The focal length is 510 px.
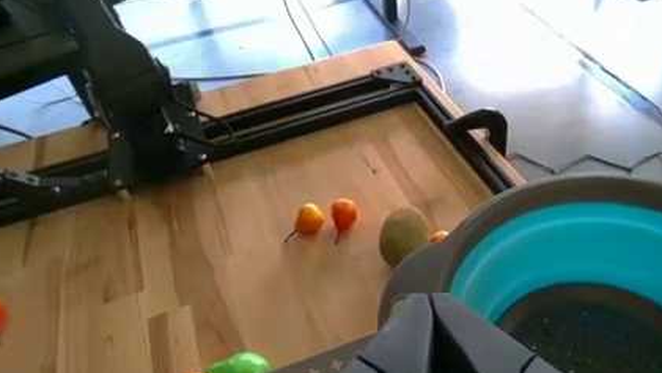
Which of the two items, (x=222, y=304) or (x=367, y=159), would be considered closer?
(x=222, y=304)

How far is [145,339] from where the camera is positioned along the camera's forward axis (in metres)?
0.520

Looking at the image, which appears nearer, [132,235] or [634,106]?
[132,235]

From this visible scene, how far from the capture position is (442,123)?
687 millimetres

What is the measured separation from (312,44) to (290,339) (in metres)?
2.421

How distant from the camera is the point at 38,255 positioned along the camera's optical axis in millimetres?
630

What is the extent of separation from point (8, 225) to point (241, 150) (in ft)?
0.987

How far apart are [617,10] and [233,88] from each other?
2606 mm

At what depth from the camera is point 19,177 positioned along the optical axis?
657 millimetres

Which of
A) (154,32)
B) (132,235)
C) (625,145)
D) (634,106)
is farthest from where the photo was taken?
(154,32)

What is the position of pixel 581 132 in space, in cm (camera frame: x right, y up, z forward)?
(100.7, 21.7, 196.4)

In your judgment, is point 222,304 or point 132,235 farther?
point 132,235

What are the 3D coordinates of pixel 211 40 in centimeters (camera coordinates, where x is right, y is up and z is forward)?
(-63.7, 79.0, 291.7)

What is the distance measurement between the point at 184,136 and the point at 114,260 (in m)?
0.186

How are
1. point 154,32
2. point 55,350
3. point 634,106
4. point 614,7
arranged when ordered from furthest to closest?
point 154,32 → point 614,7 → point 634,106 → point 55,350

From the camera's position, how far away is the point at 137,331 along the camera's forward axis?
0.528 meters

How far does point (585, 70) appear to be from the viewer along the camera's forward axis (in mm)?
2280

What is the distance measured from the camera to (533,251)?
0.992ft

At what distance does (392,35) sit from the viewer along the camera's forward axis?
2.735 m

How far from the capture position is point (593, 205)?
29.6 centimetres

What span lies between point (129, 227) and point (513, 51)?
227.5 centimetres

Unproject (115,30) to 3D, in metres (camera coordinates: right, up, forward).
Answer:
(-0.237, 0.172, 0.608)

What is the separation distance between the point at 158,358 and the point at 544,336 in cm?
36.9
